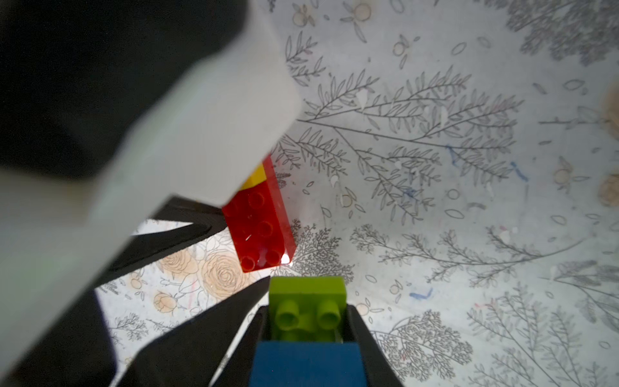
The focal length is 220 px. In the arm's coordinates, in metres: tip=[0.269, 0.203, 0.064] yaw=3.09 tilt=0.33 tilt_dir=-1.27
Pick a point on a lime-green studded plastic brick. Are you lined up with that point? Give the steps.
Lime-green studded plastic brick: at (306, 300)
Where the gripper would land: (307, 316)
Error right in the picture ≈ -0.001 m
Error up in the picture ≈ 0.012 m
Picture right, in the arm's axes = (cos(yaw), sin(yaw)) = (cos(3.09), sin(3.09)) = (-0.999, 0.052)
Picture up, in the arm's axes = (-sin(yaw), cos(yaw)) = (-0.052, -0.999)
Move = error right × picture right + error up × picture up = -0.001 × (-0.999, 0.052) + 0.012 × (-0.052, -0.999) = (0.000, -0.012) m
Goal = tip + move = (0.269, 0.203) + (0.000, -0.012) = (0.269, 0.191) m
Distance to move = √(0.000² + (-0.012)²) = 0.012 m
Lined up (within 0.02 m)? 0.012 < 0.02, so yes
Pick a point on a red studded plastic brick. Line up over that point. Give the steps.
Red studded plastic brick: at (254, 213)
Where the gripper would land: (307, 316)
Error right in the picture ≈ -0.032 m
Error up in the picture ≈ 0.036 m
Picture right, in the arm's axes = (cos(yaw), sin(yaw)) = (cos(3.09), sin(3.09)) = (-0.999, 0.052)
Picture up, in the arm's axes = (-sin(yaw), cos(yaw)) = (-0.052, -0.999)
Move = error right × picture right + error up × picture up = -0.032 × (-0.999, 0.052) + 0.036 × (-0.052, -0.999) = (0.030, -0.038) m
Goal = tip + move = (0.269, 0.203) + (0.030, -0.038) = (0.299, 0.165) m
Distance to move = √(0.030² + (-0.038)²) = 0.048 m
Lined up already (within 0.02 m)? 0.048 ≥ 0.02, so no
